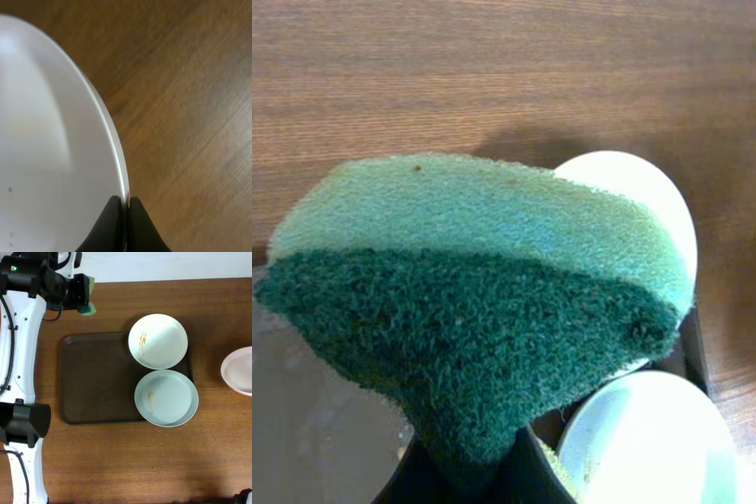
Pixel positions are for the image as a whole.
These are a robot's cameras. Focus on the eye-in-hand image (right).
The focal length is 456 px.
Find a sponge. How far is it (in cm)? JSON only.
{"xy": [478, 303], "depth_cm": 6.2}
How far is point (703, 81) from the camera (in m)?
0.461
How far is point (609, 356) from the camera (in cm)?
6.9
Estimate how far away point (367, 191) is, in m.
0.067
